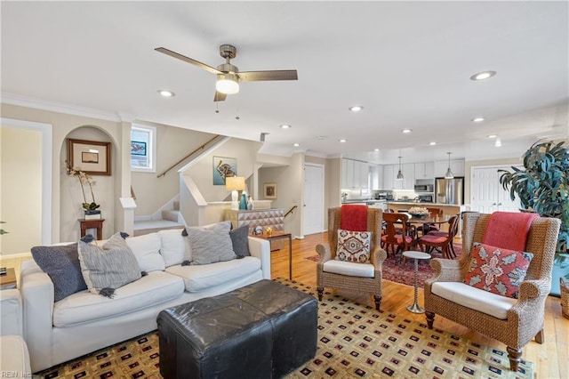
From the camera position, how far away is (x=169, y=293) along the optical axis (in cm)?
243

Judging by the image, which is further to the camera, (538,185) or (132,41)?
(538,185)

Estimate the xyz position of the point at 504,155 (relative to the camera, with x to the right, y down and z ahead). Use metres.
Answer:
(5.95, -0.93, 7.23)

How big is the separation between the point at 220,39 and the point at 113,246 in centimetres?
205

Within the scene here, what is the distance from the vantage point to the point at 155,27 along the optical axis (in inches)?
71.5

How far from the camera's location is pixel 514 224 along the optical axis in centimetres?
248

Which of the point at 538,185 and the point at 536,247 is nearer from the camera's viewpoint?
the point at 536,247

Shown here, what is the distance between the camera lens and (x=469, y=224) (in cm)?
276

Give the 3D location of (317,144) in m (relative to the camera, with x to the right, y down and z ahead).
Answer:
(0.80, -1.07, 6.39)

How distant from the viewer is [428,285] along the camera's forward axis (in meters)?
2.52

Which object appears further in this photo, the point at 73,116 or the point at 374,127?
the point at 374,127

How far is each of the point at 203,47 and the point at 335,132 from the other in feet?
10.9

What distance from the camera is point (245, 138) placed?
5719 mm

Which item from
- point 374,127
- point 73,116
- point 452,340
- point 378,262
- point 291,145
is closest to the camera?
point 452,340

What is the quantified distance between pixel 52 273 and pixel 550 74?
462 centimetres

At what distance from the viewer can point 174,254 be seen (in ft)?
9.91

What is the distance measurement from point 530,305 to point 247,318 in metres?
2.12

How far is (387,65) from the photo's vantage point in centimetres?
233

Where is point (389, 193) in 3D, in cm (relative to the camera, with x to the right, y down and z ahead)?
(420, 16, 1066)

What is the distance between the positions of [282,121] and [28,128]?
10.9 feet

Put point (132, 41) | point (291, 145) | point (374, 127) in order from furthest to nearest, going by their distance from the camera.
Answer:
point (291, 145), point (374, 127), point (132, 41)

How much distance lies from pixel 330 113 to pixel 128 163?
10.4ft

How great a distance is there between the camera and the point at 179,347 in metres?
1.64
